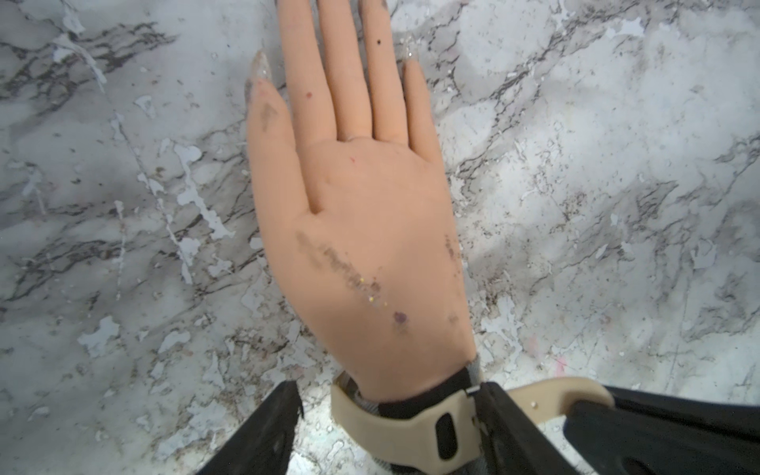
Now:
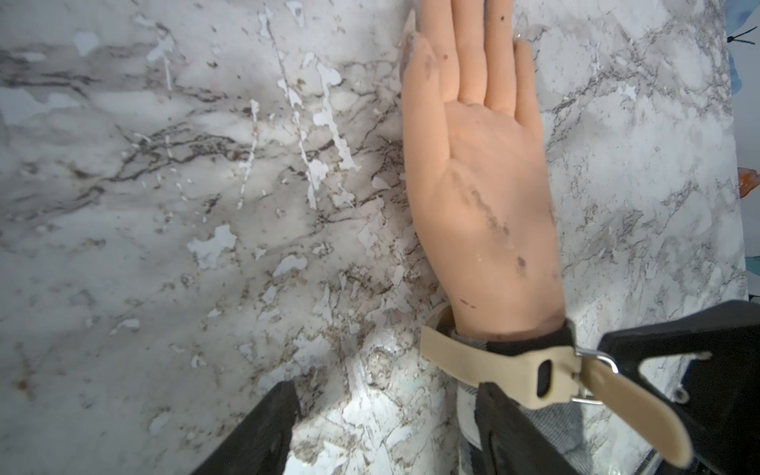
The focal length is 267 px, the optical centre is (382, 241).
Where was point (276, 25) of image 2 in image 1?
[128, 126]
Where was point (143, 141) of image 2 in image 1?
[29, 263]
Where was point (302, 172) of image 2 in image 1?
[173, 253]
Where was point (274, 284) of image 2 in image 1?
[161, 360]
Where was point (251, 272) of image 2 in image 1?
[137, 353]
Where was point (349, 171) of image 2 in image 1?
[222, 240]
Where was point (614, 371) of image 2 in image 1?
moved
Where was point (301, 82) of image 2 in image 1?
[160, 170]
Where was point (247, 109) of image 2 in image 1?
[113, 210]
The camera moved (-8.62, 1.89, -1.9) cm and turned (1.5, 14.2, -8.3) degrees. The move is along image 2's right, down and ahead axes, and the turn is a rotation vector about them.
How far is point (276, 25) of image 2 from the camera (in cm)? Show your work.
Match in image 1: (128, 126)
Lens distortion: small, but non-square pixels can throw off triangulation
Estimated depth ≈ 10.7 cm
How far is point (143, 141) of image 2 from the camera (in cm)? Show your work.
Match in image 1: (29, 263)
Lens distortion: small
Corrected for the turn = (29, 263) rotated by (-1.5, -14.2, 8.3) degrees = (-250, 198)
Disparity in x = -250 − 143 = -393 px
Pixels from centre = -250 − 382 = -632 px
Depth = (focal length × move right − pixels from centre × move ahead) ÷ disparity = (267 × (-8.62) − (-632) × (-1.9)) ÷ (-393) = (-2301.54 − 1200.8) ÷ (-393) = -3502.34 ÷ (-393) = 8.9 cm
